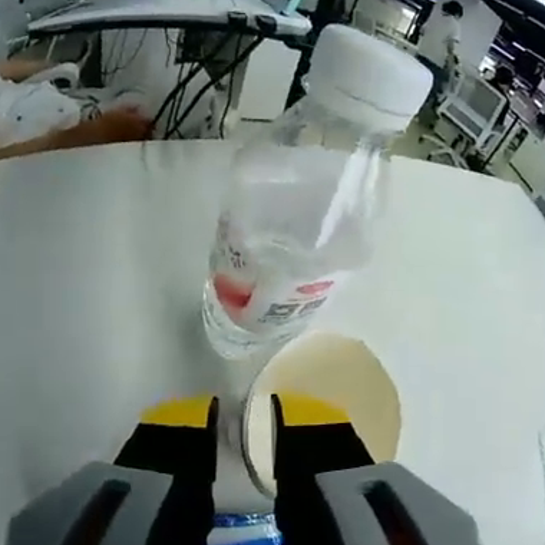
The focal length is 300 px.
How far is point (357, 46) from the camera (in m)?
0.053
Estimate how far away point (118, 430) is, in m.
0.143
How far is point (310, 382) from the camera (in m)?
0.118
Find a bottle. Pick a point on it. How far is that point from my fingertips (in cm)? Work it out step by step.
Where the fingertips would meet: pixel (262, 383), depth ≈ 12.8 cm
Bottle: pixel (303, 197), depth ≈ 8.1 cm
Forward = object depth - fingertip depth = 8.1 - 12.8 = -4.7 cm
Right of the fingertips ≈ 0.7 cm
Down from the fingertips ≈ -7.3 cm
Total distance = sqrt(forward^2 + right^2 + down^2) = sqrt((-4.7)^2 + 0.7^2 + (-7.3)^2) = 8.7 cm
